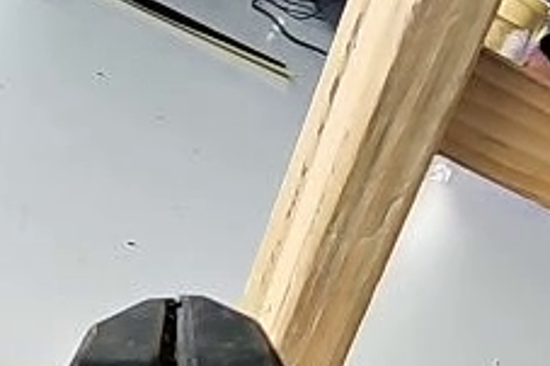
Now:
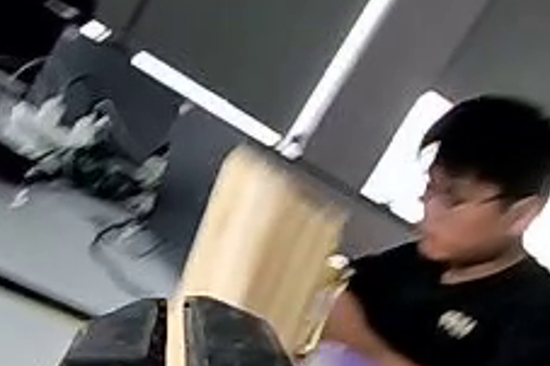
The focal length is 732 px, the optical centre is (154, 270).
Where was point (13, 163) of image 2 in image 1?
out of view
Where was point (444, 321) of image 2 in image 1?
out of view
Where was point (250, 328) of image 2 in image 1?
on the gripper
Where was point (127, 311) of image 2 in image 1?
on the gripper
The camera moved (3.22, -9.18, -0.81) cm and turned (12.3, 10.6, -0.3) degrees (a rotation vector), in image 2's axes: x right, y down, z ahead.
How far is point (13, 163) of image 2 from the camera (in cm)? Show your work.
Same point in image 1: out of view, so can't triangulate
Estimated depth ≈ 103.0 cm
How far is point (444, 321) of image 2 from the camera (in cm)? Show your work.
Same point in image 1: out of view, so can't triangulate
Estimated depth ≈ 115.7 cm
